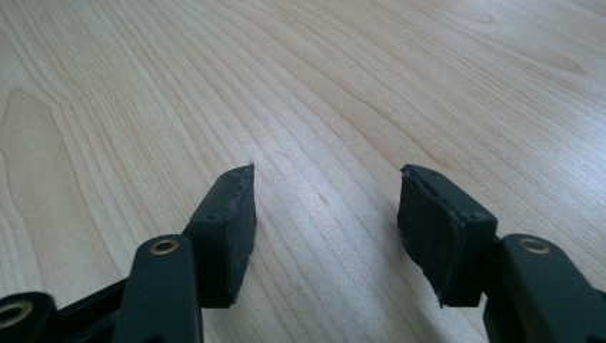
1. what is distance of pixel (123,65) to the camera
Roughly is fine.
About 0.15 m
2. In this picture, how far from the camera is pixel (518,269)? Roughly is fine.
About 0.06 m
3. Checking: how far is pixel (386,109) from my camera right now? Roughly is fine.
About 0.14 m
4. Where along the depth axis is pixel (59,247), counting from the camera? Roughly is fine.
About 0.11 m
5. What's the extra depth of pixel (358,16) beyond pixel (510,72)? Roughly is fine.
About 0.02 m
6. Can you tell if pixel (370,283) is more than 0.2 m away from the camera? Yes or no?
No
